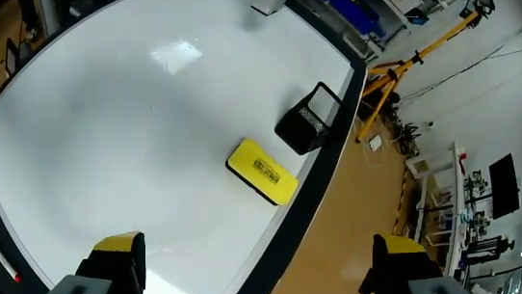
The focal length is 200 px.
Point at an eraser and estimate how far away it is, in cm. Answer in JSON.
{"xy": [264, 172], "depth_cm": 29.5}
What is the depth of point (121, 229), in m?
0.208
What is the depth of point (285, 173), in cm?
31.0
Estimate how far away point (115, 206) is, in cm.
21.4
